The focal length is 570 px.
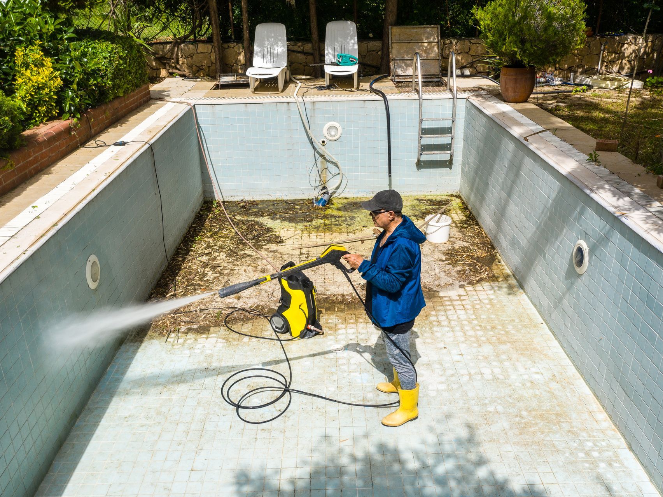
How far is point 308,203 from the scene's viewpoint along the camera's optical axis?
8.47 m

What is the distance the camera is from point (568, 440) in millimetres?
3768

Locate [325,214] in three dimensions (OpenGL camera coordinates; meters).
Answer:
(-0.08, 0.48, -7.99)

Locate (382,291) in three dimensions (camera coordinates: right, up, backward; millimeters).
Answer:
(330, -282, -3712)

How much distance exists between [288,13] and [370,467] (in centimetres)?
1039

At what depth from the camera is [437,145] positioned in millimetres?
8440

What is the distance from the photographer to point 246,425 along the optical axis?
4005 mm

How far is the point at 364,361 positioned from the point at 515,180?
2769mm

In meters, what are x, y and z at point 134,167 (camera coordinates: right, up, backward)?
(-1.94, 0.80, -5.62)

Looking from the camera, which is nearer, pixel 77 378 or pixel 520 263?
pixel 77 378

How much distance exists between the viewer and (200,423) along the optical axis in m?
4.03

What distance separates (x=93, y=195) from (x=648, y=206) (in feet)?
13.8

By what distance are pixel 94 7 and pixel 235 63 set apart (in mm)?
3865

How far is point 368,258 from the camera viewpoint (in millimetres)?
6692

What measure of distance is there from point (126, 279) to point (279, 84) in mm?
5395

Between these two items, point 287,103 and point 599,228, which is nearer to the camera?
point 599,228

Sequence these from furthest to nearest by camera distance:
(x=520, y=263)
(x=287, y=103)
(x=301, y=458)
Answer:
(x=287, y=103)
(x=520, y=263)
(x=301, y=458)

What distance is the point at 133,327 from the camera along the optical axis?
5211 millimetres

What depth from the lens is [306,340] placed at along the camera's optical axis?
198 inches

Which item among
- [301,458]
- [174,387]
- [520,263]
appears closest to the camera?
[301,458]

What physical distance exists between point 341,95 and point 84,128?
3890 mm

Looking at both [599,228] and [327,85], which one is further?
[327,85]

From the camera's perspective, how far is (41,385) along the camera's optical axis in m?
3.60
